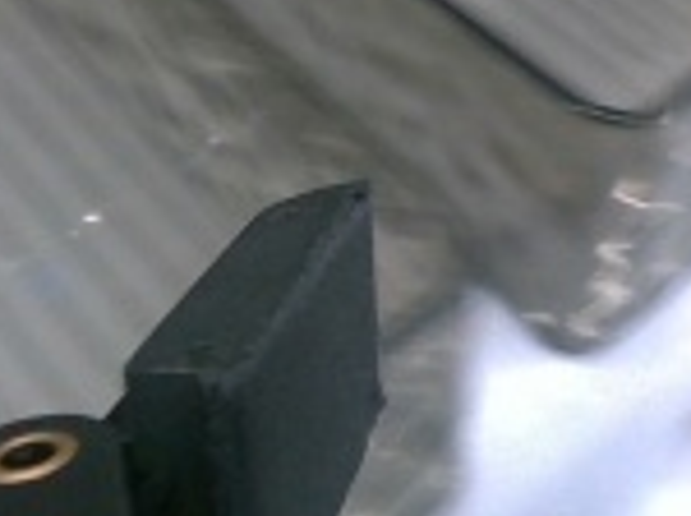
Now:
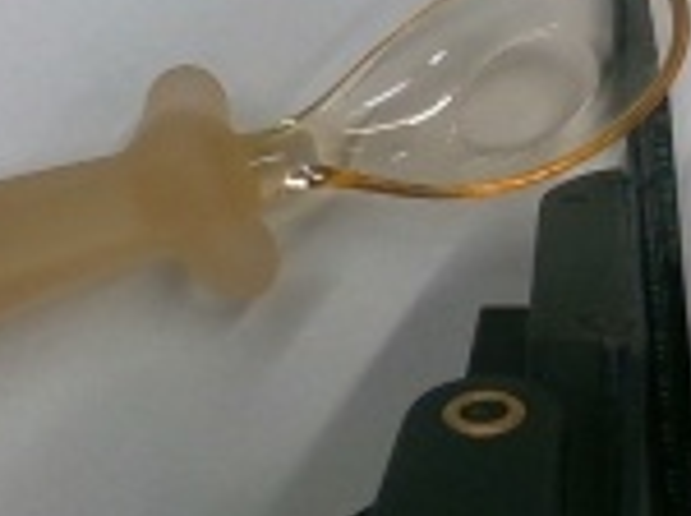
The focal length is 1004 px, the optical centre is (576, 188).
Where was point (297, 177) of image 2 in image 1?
out of view
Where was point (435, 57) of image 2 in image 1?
out of view
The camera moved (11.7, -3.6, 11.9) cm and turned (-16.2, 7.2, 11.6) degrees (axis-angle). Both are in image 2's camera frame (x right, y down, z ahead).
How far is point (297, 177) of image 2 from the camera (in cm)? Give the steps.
In image 1: out of view, so can't triangulate
Estimated depth ≈ 11.0 cm
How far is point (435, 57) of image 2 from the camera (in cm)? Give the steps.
In image 1: out of view, so can't triangulate
Estimated depth ≈ 12.3 cm
